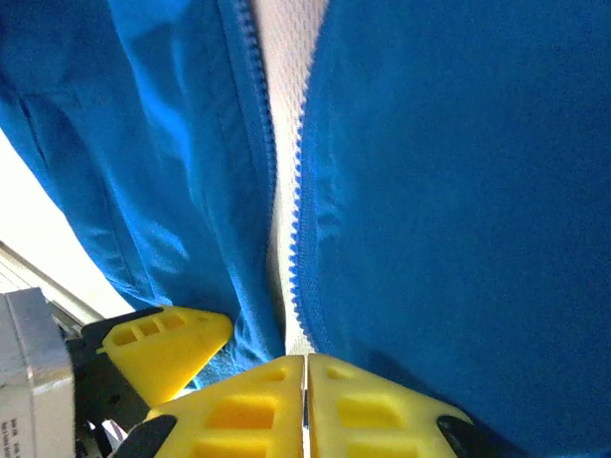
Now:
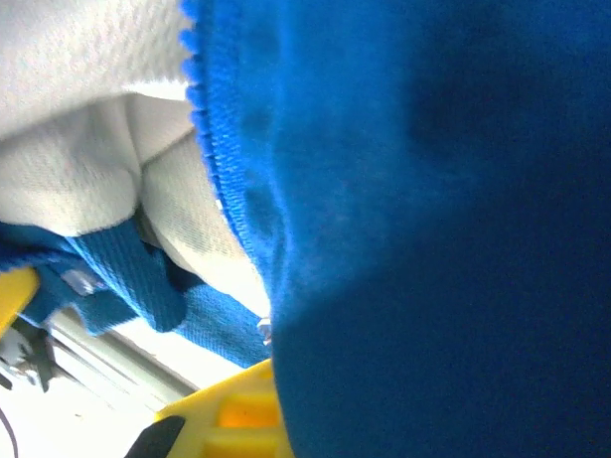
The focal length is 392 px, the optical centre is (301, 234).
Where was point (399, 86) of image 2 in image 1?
[221, 254]
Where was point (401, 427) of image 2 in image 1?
on the gripper
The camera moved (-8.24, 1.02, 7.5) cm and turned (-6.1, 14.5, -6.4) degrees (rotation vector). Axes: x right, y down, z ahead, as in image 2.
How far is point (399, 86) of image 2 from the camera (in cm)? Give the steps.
Same point in image 1: (221, 254)
Lens distortion: small
Corrected for the turn = (221, 254) rotated by (6.1, -14.5, 6.4) degrees = (110, 196)
Parallax in x = 110 − 399 = -289 px
Pixels from centre = 110 − 301 = -191 px
Depth = (focal length × move right − pixels from centre × move ahead) / parallax = (392 × (-8.24) − (-191) × 7.5) / (-289) = (-3230.08 − (-1432.5)) / (-289) = -1797.58 / (-289) = 6.2 cm
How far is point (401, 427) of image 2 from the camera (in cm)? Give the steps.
Same point in image 1: it moves with the camera, so can't triangulate
Estimated depth ≈ 5.2 cm
